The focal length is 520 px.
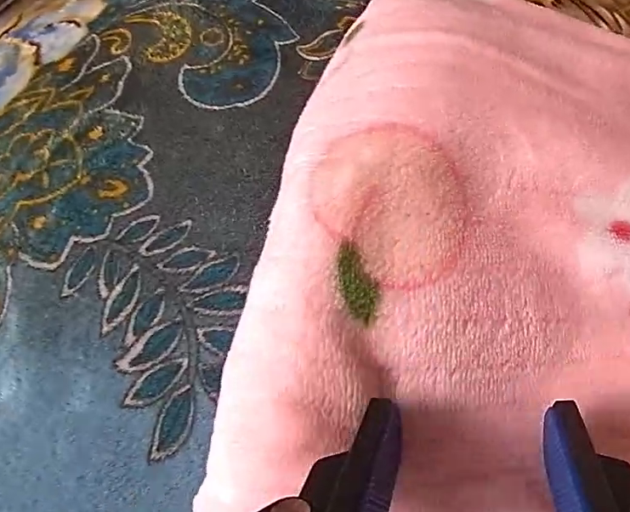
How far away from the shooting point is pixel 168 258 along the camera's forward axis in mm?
196

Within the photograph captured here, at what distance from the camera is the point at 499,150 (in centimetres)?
12.9

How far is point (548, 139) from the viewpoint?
130 mm

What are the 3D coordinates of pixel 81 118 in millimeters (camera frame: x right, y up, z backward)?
(-120, 66, -236)

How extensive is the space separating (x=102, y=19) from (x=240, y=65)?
4.21 inches

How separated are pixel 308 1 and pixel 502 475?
292 mm

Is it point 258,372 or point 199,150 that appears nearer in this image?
point 258,372

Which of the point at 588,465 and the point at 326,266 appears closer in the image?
the point at 588,465

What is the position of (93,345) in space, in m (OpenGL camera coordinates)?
(-0.081, -0.030, -0.175)

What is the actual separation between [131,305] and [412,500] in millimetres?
123

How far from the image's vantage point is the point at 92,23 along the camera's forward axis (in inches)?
11.02

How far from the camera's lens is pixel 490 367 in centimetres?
11.3

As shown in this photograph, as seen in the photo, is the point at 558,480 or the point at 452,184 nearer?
the point at 558,480

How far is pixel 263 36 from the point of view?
280mm

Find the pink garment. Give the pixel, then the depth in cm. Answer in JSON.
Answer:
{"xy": [586, 256], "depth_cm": 11.9}

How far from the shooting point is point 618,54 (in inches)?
6.10

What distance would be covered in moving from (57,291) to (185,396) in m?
0.07

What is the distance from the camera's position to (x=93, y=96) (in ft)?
0.80
